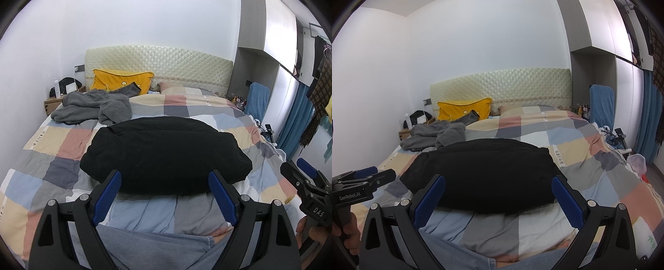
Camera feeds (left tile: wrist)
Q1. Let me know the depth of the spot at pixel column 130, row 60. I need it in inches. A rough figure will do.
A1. 42 inches.

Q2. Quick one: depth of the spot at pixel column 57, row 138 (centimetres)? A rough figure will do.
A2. 49 centimetres.

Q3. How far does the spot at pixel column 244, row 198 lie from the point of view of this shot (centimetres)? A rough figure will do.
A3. 7 centimetres.

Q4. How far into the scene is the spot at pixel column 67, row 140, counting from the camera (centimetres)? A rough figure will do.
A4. 50 centimetres.

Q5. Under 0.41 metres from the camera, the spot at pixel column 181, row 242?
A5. Yes.

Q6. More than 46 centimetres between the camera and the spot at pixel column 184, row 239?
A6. No.

